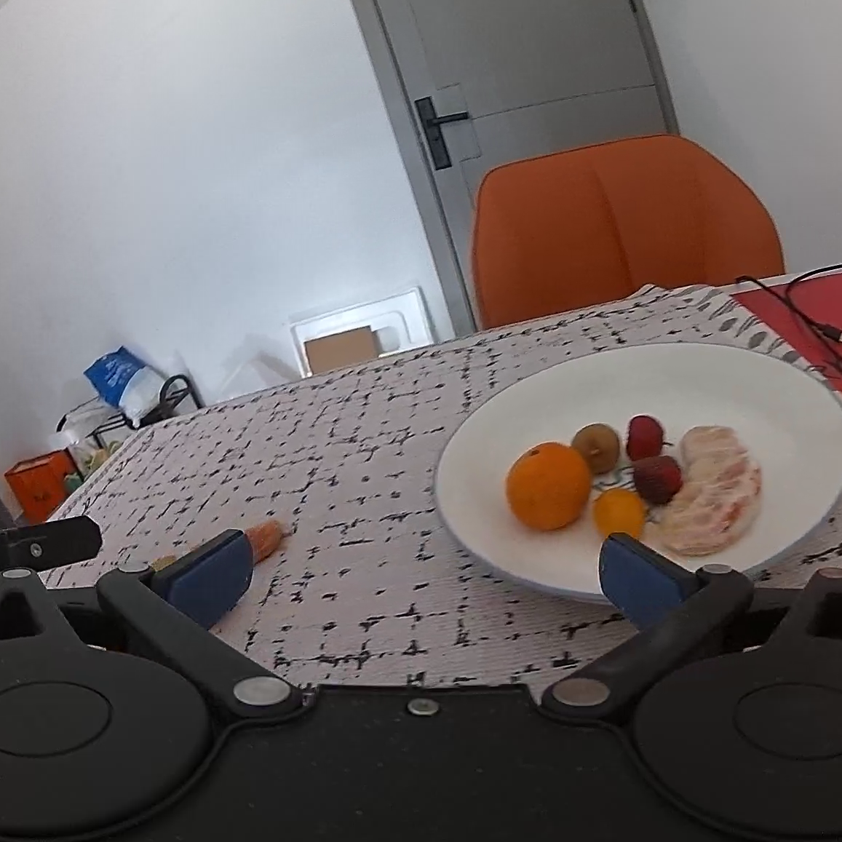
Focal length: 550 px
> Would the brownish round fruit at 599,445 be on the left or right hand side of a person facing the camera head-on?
Left.
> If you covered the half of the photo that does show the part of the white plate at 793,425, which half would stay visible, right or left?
Left.
